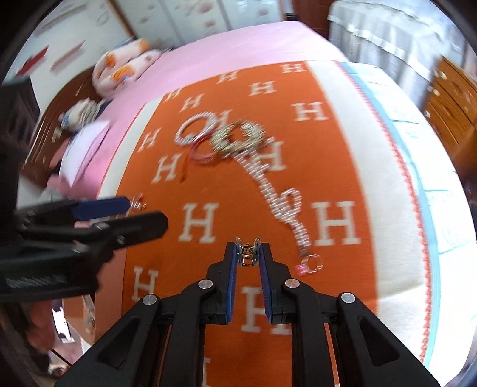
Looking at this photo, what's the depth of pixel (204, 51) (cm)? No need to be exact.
108 cm
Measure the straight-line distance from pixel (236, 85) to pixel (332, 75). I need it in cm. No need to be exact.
24 cm
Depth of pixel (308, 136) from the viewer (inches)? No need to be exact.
10 in
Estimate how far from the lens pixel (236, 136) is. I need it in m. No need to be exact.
0.29 m
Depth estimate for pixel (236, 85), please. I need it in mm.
370 mm
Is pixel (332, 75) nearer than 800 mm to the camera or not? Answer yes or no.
yes
